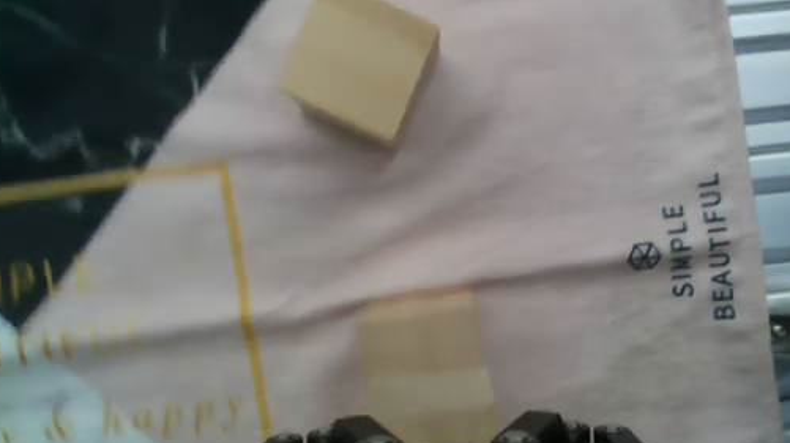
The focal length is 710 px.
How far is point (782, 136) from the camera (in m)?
0.409
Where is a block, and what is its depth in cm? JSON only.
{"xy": [363, 57], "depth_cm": 34.1}
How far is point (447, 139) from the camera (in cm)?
40.1
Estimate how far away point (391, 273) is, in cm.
40.3
